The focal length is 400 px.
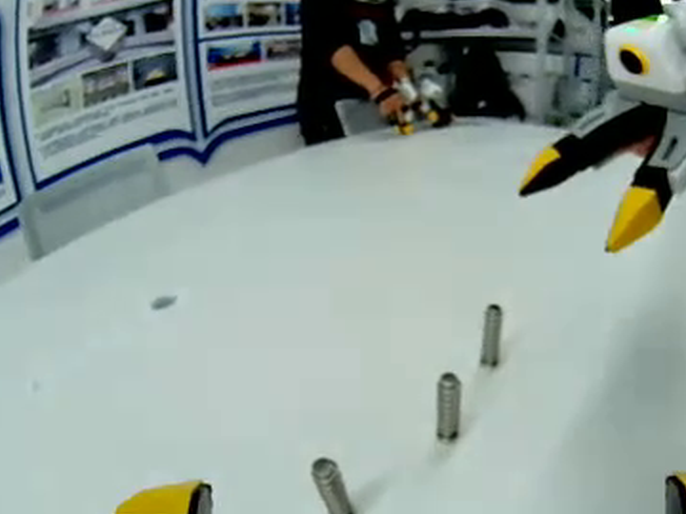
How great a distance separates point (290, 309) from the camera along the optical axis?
0.449 meters

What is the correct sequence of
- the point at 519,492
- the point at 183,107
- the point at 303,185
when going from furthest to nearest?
the point at 183,107 → the point at 303,185 → the point at 519,492

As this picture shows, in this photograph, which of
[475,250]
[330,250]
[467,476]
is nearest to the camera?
[467,476]

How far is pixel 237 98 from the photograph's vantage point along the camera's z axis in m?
2.321

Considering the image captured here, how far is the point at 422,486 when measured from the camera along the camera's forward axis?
0.757ft

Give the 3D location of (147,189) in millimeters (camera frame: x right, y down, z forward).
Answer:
(-548, -193, 1020)

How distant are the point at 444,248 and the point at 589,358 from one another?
0.267 metres

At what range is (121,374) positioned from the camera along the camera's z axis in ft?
1.255

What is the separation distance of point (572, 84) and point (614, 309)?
3171mm

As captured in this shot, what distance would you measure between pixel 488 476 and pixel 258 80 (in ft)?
8.491

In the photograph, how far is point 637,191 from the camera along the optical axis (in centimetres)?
19.8

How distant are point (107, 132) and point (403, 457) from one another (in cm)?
218.8

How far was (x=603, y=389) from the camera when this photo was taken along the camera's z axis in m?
0.269

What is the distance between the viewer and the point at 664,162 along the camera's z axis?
0.199 m

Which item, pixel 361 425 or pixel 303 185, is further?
pixel 303 185

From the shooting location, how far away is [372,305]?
0.435 m

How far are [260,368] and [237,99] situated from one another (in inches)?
91.23

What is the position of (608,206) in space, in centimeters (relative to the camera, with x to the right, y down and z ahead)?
(48.7, -10.7, 63.3)

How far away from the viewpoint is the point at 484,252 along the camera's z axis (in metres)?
0.515

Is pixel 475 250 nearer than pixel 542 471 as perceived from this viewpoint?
No

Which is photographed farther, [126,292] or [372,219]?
[372,219]

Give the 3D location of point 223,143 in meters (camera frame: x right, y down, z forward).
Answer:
(-0.752, -0.695, 2.357)

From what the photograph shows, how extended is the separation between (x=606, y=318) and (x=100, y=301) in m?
0.678
